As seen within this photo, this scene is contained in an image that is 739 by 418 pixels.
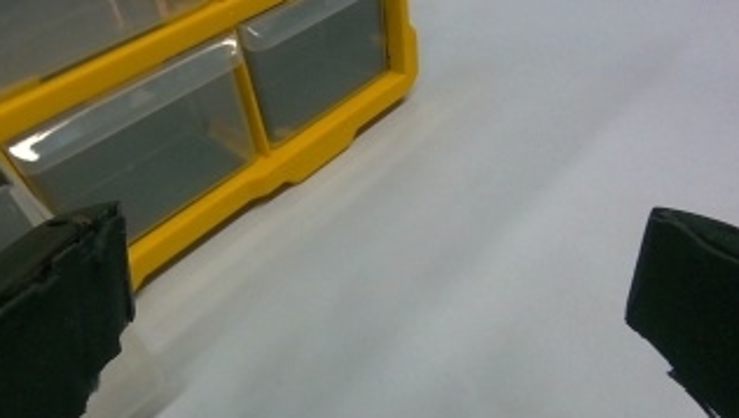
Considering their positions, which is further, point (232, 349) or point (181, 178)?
point (181, 178)

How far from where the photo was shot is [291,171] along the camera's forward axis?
1.020 feet

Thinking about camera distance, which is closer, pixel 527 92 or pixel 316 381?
pixel 316 381

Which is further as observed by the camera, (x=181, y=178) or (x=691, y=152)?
(x=691, y=152)

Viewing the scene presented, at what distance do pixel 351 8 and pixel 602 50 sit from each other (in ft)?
0.703

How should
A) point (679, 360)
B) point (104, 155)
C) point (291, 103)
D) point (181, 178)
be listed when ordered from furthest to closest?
1. point (291, 103)
2. point (181, 178)
3. point (104, 155)
4. point (679, 360)

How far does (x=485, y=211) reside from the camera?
289 mm

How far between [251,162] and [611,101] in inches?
9.60

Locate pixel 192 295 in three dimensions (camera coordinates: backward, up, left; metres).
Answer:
(-0.262, -0.046, 0.094)

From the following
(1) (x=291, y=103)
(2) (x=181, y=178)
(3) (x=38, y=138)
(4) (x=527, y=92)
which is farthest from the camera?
(4) (x=527, y=92)

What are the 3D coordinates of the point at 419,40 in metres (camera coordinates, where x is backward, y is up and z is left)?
(-0.451, 0.148, -0.043)

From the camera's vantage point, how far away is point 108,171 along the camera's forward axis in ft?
0.761

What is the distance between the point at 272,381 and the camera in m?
0.223

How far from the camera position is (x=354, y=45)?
32.2 centimetres

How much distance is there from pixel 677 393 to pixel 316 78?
23.9cm

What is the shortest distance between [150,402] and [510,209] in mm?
207

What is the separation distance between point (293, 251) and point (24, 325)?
0.220 meters

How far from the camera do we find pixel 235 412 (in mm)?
214

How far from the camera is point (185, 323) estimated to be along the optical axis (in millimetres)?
249

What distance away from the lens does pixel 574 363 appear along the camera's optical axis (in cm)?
21.9

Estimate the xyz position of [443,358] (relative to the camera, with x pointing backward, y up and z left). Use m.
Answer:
(-0.225, -0.065, -0.032)

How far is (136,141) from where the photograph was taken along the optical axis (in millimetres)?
236

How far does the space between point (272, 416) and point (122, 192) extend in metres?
0.129
